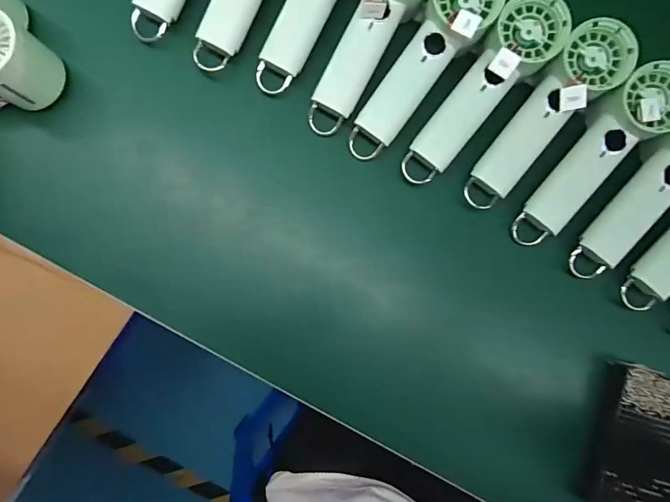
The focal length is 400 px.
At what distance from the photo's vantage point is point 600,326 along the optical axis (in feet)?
1.38

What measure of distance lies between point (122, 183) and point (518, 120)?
431mm

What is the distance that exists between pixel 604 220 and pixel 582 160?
0.06 meters

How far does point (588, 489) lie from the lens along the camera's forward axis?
39.7 cm

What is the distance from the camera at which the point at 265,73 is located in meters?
0.41

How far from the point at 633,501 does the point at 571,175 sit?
1.030ft

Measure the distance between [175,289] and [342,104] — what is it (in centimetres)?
31.0

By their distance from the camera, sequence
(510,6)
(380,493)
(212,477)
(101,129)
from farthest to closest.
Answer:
(212,477), (380,493), (101,129), (510,6)

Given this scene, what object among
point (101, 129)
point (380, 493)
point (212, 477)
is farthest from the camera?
point (212, 477)

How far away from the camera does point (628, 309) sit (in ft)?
1.36

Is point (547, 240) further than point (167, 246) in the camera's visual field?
No

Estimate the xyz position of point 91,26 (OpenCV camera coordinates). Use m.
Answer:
(-0.255, -0.234, 0.414)

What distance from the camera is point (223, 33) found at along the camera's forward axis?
0.39 meters

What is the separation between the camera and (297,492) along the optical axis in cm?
48.4

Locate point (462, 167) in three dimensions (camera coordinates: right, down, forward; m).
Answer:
(0.124, -0.082, 0.409)

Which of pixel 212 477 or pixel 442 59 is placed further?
pixel 212 477

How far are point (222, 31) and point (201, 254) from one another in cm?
26.0

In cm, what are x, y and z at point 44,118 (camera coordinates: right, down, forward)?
(-29.6, -13.4, 39.9)

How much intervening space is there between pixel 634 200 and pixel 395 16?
0.953ft

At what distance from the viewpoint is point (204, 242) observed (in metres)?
0.51

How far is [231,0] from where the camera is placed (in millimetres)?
386

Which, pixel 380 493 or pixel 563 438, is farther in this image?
pixel 380 493

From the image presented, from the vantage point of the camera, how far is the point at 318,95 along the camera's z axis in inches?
15.71
